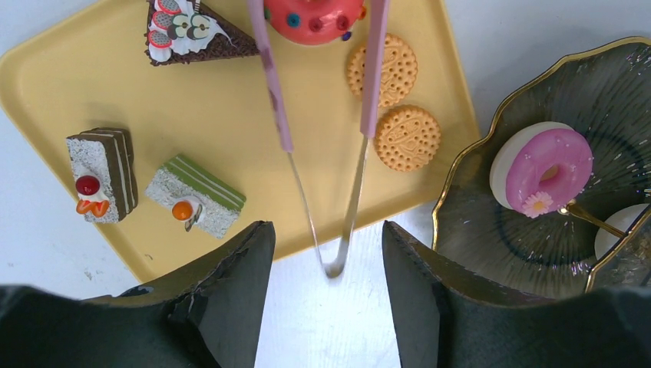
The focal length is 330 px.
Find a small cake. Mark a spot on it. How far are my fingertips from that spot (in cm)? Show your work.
Where the fingertips would meet: at (326, 228), depth ≈ 14.9 cm
Small cake: at (100, 147), depth ≈ 22.3 cm
Forward = object depth − fingertip depth = 22.3 − 14.9 = 7.4 cm
Right of the fingertips ≈ -15.3 cm
Down from the fingertips ≈ -4.5 cm
Straight-line distance = √(forward² + right² + down²) = √(7.4² + (-15.3)² + (-4.5)²) = 17.6 cm
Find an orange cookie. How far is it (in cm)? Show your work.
Position in the image: (408, 137)
Edge pixels: (400, 171), (415, 107)
Size in pixels = √((415 − 400)² + (171 − 107)²) = 66 px
Physical size ≈ 4.9 cm
Distance = focal length × physical size / size in pixels = 330 × 4.9 / 66 = 24.5 cm
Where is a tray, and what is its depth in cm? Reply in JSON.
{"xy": [82, 83], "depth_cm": 24.0}
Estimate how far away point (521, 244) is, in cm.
28.8
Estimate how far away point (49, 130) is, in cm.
25.2
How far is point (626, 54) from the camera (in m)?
0.208
